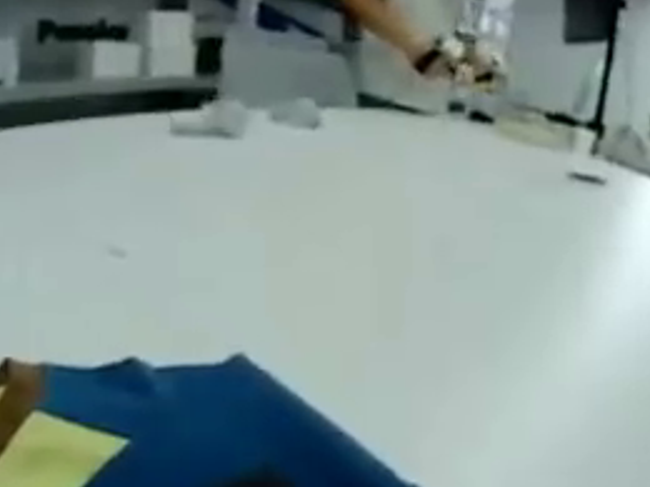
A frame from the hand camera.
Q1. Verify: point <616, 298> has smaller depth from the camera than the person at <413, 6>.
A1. Yes

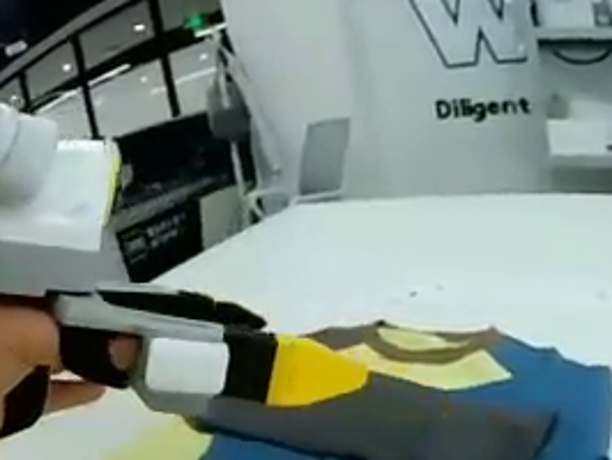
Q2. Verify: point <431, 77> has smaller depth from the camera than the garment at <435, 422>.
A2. No

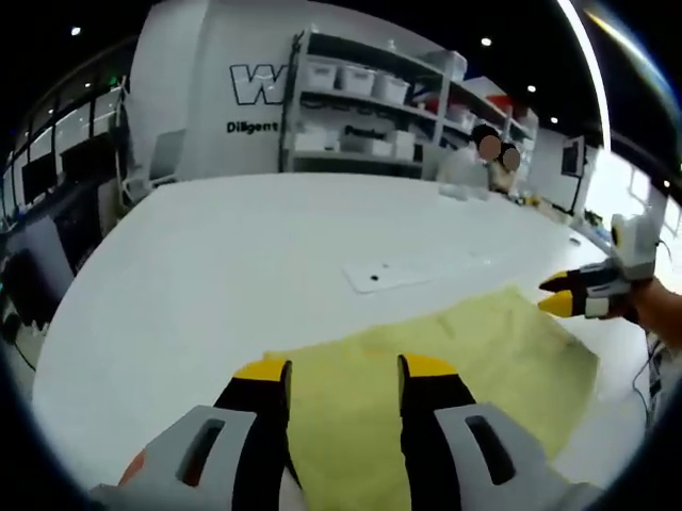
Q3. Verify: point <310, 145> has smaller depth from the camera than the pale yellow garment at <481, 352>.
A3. No

